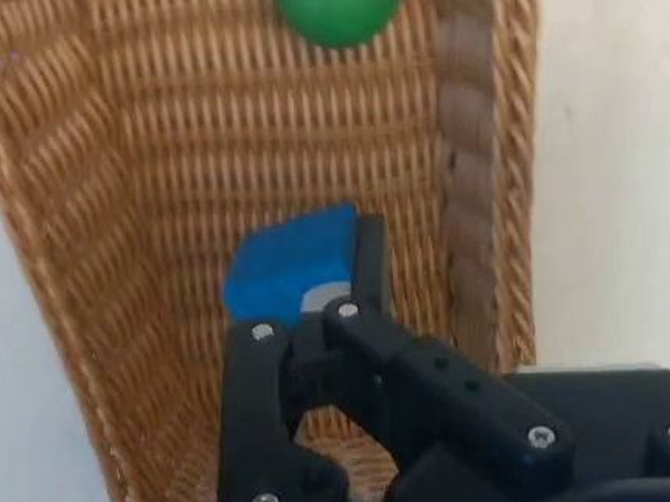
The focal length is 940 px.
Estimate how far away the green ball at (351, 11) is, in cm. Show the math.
Real span ≈ 4.0 cm
Edges: (282, 11), (395, 11)
Span in the image = 395 − 282 = 113 px
Depth = focal length × real span ÷ span in the image = 940 × 4.0 ÷ 113 = 33.3 cm
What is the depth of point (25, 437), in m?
0.492
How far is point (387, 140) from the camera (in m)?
0.376
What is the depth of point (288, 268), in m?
0.354
